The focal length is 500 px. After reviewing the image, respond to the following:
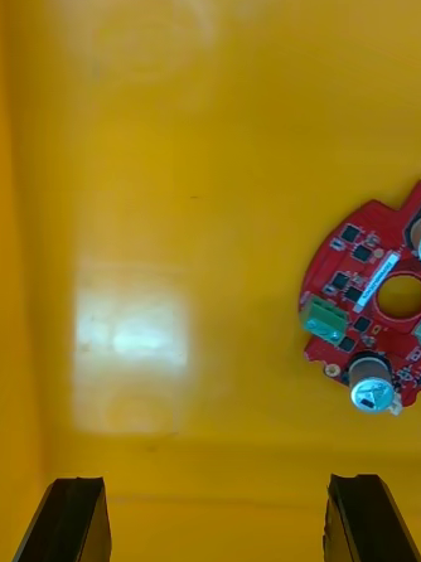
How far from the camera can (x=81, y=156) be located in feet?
0.573

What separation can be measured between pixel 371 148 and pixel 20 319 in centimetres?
14.9

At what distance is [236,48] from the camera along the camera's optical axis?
0.155 m

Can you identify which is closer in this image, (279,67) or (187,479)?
(279,67)

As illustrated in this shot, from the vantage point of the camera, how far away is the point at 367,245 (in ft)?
0.600

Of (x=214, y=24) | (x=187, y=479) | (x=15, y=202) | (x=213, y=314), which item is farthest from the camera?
(x=187, y=479)

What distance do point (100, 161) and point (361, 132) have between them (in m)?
0.092

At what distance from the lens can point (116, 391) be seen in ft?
0.745

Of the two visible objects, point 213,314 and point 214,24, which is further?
point 213,314

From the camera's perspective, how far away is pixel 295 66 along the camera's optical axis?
0.157 meters

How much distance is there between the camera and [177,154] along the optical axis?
0.173 metres

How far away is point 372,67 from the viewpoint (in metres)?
0.156

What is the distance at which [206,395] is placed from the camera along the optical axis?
0.226 m

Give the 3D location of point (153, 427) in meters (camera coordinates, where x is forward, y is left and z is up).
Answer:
(0.237, 0.027, -0.069)

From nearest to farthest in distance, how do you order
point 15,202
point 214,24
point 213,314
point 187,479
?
point 214,24 → point 15,202 → point 213,314 → point 187,479

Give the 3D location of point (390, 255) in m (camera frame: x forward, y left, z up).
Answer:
(0.183, -0.067, 0.010)

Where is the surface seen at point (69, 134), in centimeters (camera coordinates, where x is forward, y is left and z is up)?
(17.1, 4.9, 5.1)

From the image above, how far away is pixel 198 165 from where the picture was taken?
17.5 cm

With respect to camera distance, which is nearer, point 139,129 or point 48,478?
point 139,129

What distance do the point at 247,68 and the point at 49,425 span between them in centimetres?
18.2

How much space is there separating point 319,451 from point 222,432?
4.9 cm

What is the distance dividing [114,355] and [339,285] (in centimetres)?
10.0

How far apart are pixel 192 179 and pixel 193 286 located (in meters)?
0.044
